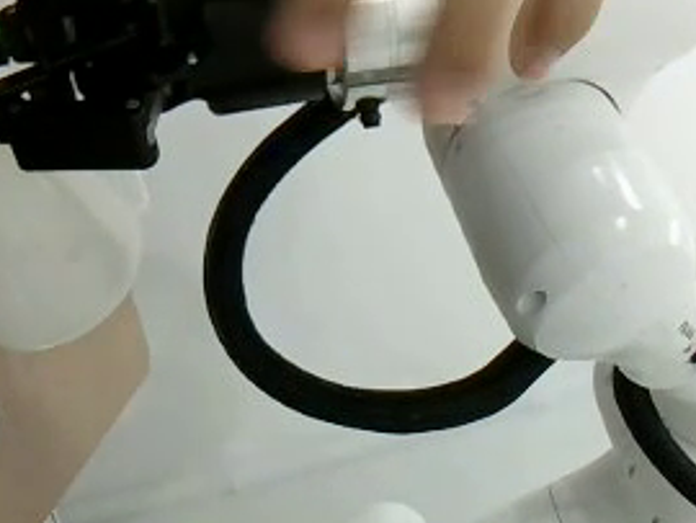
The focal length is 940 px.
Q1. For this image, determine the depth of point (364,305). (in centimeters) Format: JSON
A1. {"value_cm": 176.6}

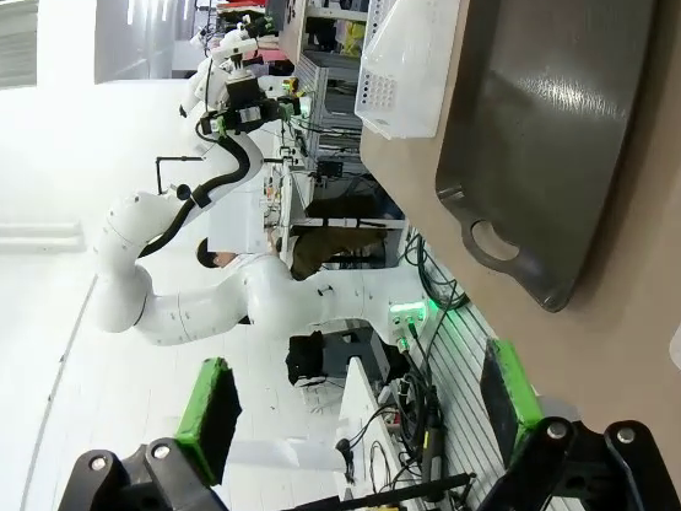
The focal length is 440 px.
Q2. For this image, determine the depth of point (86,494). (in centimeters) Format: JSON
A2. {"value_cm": 7.3}

